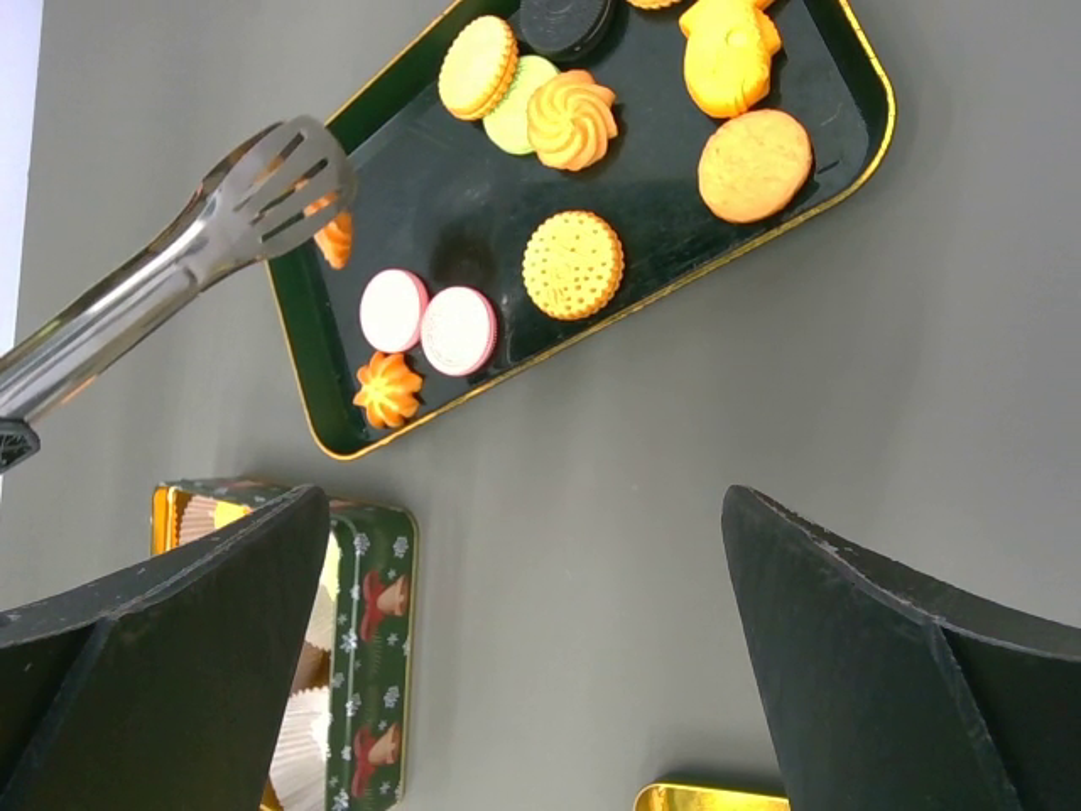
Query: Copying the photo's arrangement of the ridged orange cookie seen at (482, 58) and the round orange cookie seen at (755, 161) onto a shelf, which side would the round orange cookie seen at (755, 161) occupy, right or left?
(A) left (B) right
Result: B
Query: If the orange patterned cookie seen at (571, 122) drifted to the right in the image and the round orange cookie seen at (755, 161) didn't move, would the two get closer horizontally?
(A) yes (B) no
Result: A
